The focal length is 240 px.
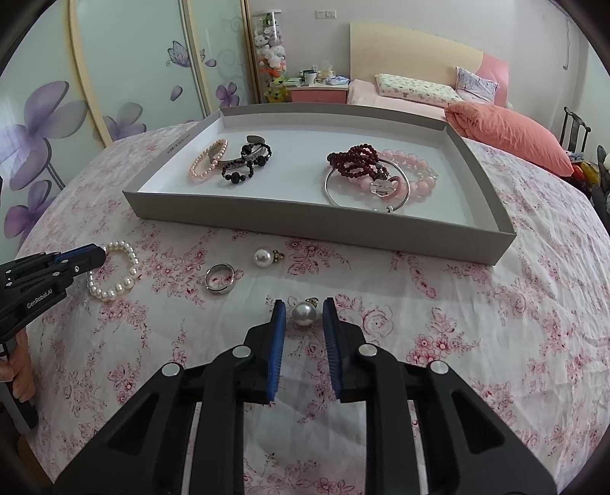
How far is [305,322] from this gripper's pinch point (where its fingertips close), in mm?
10

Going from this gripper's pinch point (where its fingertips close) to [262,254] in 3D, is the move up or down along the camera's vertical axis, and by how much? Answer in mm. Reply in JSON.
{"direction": "up", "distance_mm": 32}

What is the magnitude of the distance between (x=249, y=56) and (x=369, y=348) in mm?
2319

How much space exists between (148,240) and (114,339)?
9.2 centimetres

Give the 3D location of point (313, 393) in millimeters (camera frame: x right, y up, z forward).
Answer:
(4, -72, 100)

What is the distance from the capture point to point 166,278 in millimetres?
149

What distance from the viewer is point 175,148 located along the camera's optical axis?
23.1 centimetres

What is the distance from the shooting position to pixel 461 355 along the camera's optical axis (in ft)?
0.332

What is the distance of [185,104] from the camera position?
42.90 inches

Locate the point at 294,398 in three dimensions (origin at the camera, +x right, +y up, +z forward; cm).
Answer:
(-0.5, -7.5, 9.9)

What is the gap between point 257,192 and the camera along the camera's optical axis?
0.654 ft

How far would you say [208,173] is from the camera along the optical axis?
0.219 m

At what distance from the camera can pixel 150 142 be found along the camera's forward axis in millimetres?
341

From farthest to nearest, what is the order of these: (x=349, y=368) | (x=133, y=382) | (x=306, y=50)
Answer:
(x=306, y=50) → (x=133, y=382) → (x=349, y=368)

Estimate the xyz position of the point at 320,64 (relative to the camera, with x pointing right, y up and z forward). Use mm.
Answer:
(142, 1583, 1587)

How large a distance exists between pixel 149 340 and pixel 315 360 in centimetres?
10.5

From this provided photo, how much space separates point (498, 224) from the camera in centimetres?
13.1

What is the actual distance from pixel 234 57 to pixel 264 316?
2.053 metres

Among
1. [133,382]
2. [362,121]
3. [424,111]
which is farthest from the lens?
[424,111]

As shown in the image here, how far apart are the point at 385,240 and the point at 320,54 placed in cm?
215.5

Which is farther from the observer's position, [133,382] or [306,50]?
[306,50]

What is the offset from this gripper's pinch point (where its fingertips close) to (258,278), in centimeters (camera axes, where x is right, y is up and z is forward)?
(-3.0, 1.7, 1.6)

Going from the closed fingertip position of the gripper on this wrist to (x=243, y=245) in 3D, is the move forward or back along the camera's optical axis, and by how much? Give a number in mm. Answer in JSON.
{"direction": "forward", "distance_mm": 34}

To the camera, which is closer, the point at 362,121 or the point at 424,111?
the point at 362,121

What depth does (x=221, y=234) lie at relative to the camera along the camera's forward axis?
172 mm

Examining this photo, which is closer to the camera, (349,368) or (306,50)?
(349,368)

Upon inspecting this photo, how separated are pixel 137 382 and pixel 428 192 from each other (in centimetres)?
26.5
